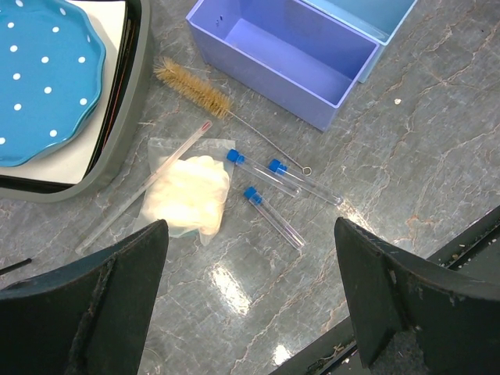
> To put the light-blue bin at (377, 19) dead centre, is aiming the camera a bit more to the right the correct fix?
Yes.
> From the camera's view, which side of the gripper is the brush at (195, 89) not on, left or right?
Right.
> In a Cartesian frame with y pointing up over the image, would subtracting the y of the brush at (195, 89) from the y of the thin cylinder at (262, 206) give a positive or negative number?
Negative.
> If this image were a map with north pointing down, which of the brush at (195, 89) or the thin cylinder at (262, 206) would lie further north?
The thin cylinder.
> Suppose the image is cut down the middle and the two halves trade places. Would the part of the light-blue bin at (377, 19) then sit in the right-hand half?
No.
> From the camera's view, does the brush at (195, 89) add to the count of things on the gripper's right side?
No.
